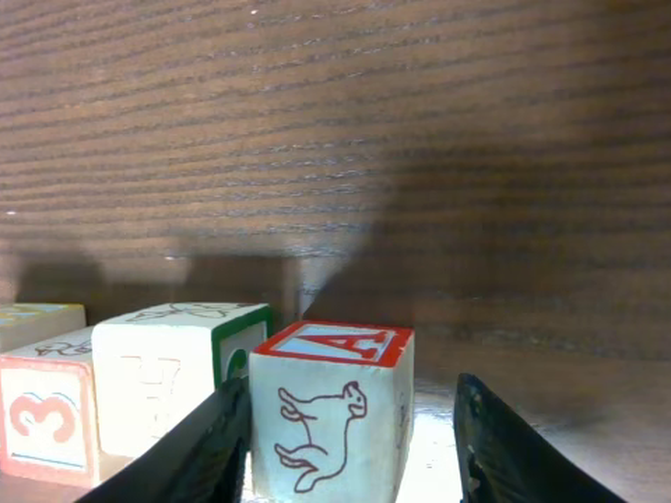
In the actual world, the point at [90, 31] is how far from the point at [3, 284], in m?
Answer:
I'd say 0.084 meters.
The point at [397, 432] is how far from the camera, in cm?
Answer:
Looks like 8.9 centimeters.
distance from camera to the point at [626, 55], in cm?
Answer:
The depth is 9.2 centimeters.
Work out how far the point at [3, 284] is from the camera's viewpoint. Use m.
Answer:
I'd estimate 0.147 meters.
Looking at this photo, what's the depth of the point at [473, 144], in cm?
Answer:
10.3 centimeters.
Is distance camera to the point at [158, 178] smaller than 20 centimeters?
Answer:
yes
